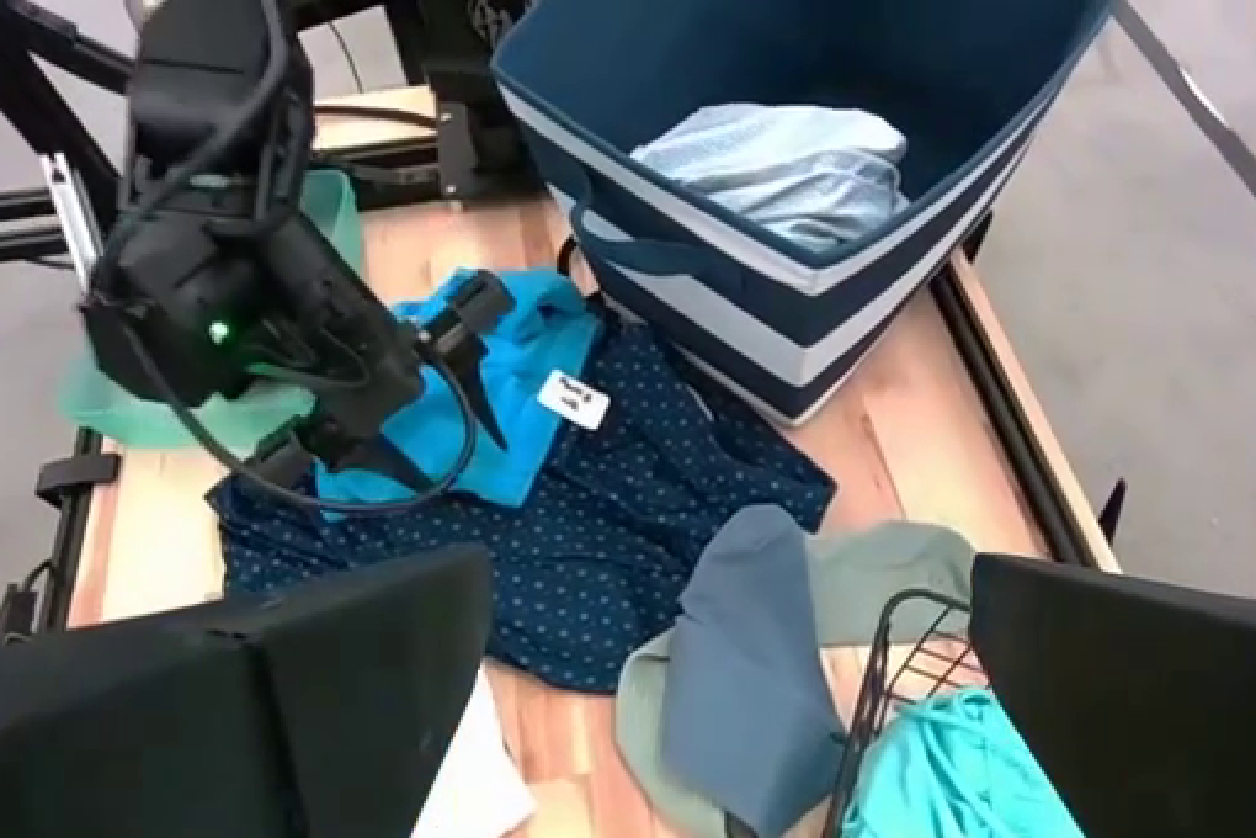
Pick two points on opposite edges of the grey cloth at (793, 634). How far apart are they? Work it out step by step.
Physical size ≈ 24.3 cm
Endpoints: (661, 814), (870, 530)
Size in the image = √((870 − 661)² + (814 − 530)²) = 353 px
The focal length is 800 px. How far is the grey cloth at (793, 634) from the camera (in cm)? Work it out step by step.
Distance from the camera = focal length × physical size / size in the image = 800 × 24.3 / 353 = 55.1 cm
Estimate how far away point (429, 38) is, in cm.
64.8
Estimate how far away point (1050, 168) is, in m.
1.982
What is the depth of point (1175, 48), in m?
2.200
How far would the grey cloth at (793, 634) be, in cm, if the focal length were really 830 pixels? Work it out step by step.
Distance from the camera = focal length × physical size / size in the image = 830 × 24.3 / 353 = 57.1 cm
